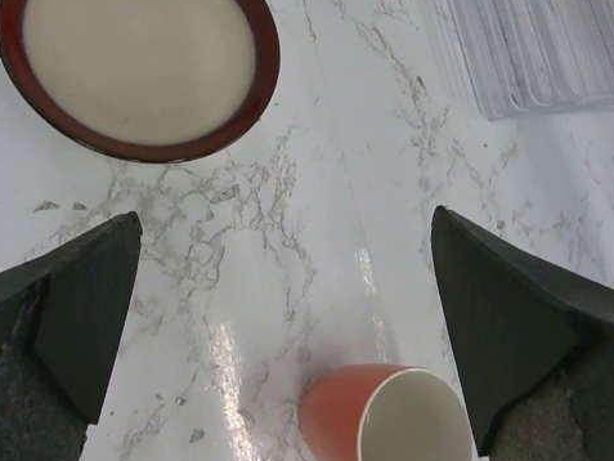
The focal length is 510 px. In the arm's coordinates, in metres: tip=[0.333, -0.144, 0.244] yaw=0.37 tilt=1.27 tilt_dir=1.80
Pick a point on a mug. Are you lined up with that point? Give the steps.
Mug: at (385, 424)
Going straight down, the gripper lands at: (154, 295)
Offset right in the image ≈ 0.160 m
Offset up in the image ≈ -0.086 m
Image right, in the arm's axes = (cos(yaw), sin(yaw)) = (cos(0.37), sin(0.37)) = (0.932, 0.362)
Image up, in the arm's axes = (-sin(yaw), cos(yaw)) = (-0.362, 0.932)
Move = offset right × image right + offset up × image up = 0.160 × (0.932, 0.362) + (-0.086) × (-0.362, 0.932) = (0.180, -0.022) m
New position = tip + move = (0.333, -0.144) + (0.180, -0.022) = (0.513, -0.166) m
Length of the move = √(0.180² + (-0.022)²) = 0.181 m
Lined up (within 0.02 m)? 0.181 ≥ 0.02, so no
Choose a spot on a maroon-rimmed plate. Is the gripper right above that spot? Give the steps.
Maroon-rimmed plate: at (133, 36)
Going straight down, the gripper lands at: (154, 295)
Offset right in the image ≈ -0.036 m
Offset up in the image ≈ 0.183 m
Image right, in the arm's axes = (cos(yaw), sin(yaw)) = (cos(0.37), sin(0.37)) = (0.932, 0.362)
Image up, in the arm's axes = (-sin(yaw), cos(yaw)) = (-0.362, 0.932)
Move = offset right × image right + offset up × image up = -0.036 × (0.932, 0.362) + 0.183 × (-0.362, 0.932) = (-0.100, 0.158) m
New position = tip + move = (0.333, -0.144) + (-0.100, 0.158) = (0.233, 0.014) m
Length of the move = √((-0.100)² + 0.158²) = 0.187 m
Lined up (within 0.02 m)? 0.187 ≥ 0.02, so no
